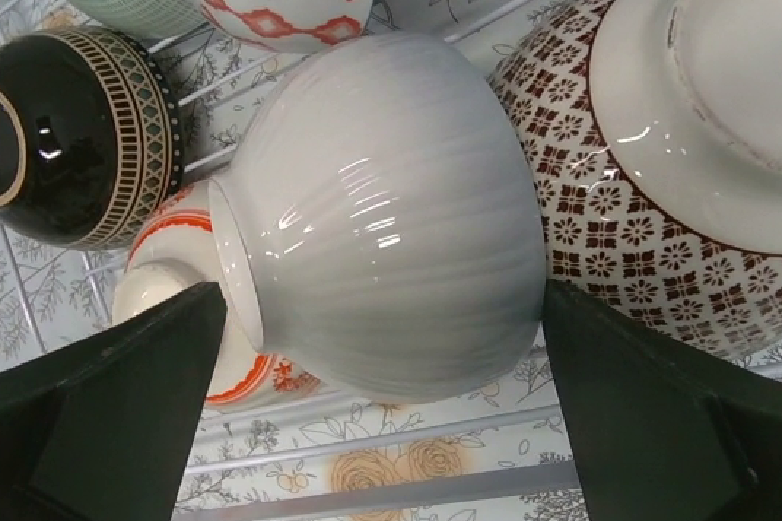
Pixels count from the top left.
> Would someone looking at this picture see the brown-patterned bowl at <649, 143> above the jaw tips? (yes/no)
yes
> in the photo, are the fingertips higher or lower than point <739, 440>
higher
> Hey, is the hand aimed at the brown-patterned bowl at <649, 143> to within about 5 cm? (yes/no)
no
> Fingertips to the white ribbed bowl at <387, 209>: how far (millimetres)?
about 29 mm
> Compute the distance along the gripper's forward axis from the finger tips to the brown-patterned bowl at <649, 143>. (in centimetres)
about 0.8 cm
